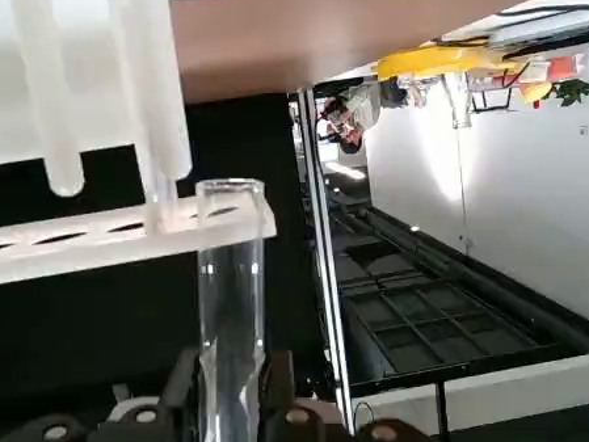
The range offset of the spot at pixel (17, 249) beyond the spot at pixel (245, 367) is 2 cm.
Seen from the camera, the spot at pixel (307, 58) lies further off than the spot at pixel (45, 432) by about 52 cm.
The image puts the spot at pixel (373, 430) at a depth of 10 cm.
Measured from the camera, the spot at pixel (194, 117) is 137 cm away.
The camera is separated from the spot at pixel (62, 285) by 135 cm.
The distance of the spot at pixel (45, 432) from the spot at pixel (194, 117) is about 133 cm.
